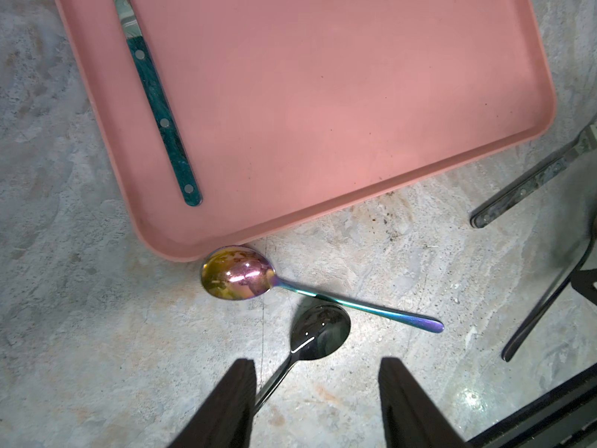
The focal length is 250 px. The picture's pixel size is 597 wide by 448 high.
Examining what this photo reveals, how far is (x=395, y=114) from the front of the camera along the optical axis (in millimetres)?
217

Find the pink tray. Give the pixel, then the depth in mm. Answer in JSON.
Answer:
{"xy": [331, 96], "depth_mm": 211}

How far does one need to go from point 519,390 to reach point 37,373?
0.399 meters

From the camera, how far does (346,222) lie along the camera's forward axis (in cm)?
21.2

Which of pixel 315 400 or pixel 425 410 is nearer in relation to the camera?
pixel 425 410

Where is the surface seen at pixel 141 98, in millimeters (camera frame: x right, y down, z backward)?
(-115, -87, -196)

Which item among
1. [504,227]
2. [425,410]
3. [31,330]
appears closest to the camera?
[425,410]

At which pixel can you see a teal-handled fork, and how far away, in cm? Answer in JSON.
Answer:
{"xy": [161, 112], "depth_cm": 19.3}

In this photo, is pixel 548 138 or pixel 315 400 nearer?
pixel 315 400

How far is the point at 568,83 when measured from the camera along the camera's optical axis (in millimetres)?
240

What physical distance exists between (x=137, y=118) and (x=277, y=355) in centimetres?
20.1

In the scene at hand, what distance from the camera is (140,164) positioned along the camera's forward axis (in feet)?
0.640

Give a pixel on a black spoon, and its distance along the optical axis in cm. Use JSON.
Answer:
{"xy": [321, 332], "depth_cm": 18.8}

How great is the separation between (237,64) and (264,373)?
230mm

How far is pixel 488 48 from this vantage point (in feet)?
0.755

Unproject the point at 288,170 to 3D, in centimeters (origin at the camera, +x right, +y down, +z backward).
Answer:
(-0.8, -4.1, -20.6)

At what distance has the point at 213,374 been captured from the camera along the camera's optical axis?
0.649 feet

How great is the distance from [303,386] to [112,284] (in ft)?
0.533

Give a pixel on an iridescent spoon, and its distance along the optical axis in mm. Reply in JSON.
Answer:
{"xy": [238, 277], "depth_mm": 179}

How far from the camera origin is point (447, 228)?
0.727 ft

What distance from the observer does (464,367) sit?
219 millimetres
